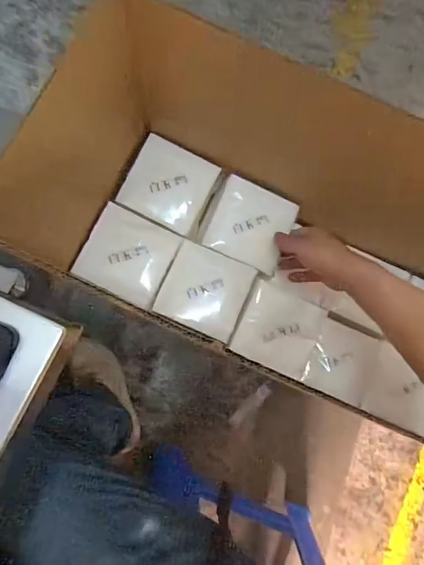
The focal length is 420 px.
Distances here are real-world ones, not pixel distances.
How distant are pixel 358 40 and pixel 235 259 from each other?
0.91 metres

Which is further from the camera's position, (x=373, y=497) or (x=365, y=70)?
(x=365, y=70)

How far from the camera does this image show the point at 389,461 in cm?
102.0

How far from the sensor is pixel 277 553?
0.99 metres

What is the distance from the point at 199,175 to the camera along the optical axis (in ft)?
2.04

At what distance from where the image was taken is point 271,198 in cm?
62.4

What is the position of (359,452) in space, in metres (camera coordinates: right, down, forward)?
(0.362, 0.414, 1.026)

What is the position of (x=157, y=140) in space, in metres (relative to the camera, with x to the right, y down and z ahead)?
(-0.080, -0.209, 0.619)

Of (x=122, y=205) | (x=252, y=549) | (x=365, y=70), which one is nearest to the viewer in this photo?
(x=122, y=205)

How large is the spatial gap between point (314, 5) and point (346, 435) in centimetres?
115.0

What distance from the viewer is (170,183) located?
614mm

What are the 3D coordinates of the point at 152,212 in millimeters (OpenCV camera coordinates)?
(-85, -100, 606)

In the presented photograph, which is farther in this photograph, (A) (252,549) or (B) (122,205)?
(A) (252,549)

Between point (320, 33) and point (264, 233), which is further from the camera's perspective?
point (320, 33)

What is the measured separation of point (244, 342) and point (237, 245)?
0.14 meters

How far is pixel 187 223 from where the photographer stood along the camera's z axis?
2.020 ft

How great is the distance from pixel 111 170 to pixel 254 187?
209 millimetres

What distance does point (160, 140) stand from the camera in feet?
2.03

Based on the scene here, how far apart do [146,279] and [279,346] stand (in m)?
0.21

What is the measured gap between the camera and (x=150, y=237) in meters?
0.60

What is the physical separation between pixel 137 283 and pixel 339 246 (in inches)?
10.99

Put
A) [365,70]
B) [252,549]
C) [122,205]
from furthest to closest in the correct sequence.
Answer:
[365,70], [252,549], [122,205]

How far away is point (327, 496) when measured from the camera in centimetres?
100.4
